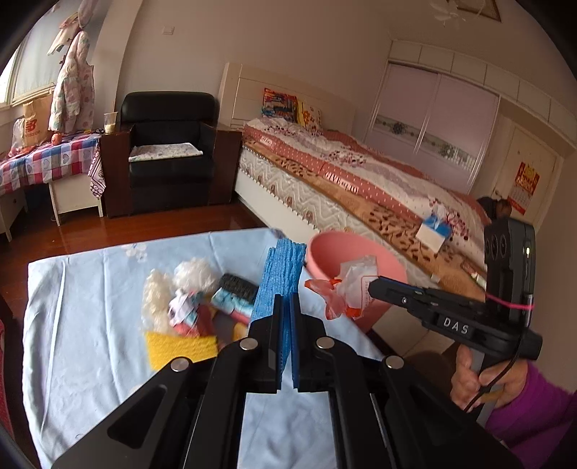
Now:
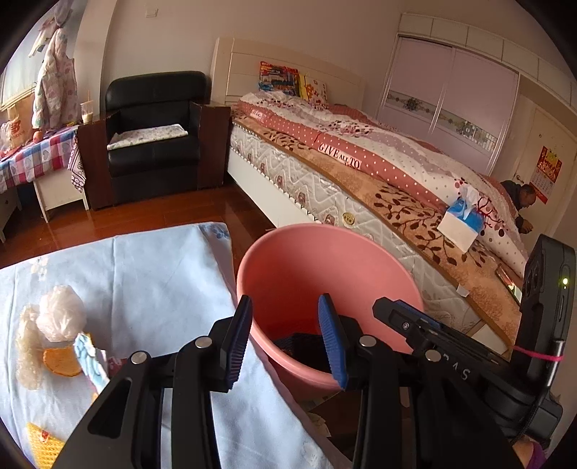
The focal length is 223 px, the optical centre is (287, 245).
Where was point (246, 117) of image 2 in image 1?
[255, 142]
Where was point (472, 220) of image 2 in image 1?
[442, 229]
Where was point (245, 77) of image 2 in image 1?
[250, 102]
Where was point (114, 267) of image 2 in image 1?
[214, 253]
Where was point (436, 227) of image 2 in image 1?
[415, 236]
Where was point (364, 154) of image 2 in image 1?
[360, 182]
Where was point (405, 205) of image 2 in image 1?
[392, 220]
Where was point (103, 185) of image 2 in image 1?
[121, 195]
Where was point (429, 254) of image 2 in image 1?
[409, 254]
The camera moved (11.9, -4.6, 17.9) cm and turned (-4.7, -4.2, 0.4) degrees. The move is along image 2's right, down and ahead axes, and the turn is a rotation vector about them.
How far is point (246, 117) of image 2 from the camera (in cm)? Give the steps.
Same point in image 1: (255, 142)
Lens distortion: too large to triangulate
Depth ≈ 111.7 cm
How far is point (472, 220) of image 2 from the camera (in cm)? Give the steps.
Same point in image 1: (442, 229)
Lens distortion: too large to triangulate
Depth ≈ 39.0 cm
